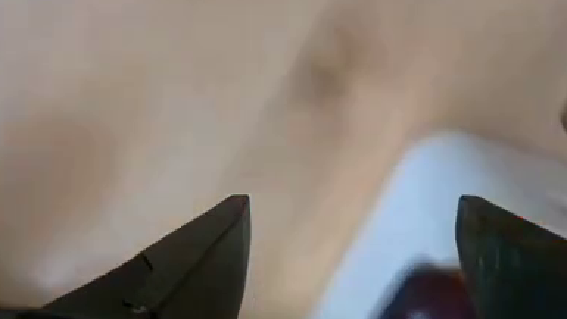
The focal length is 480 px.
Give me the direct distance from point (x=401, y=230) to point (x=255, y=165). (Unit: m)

About 0.076 metres.

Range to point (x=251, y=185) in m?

About 0.241 metres.

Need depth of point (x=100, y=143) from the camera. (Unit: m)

About 0.226 metres.

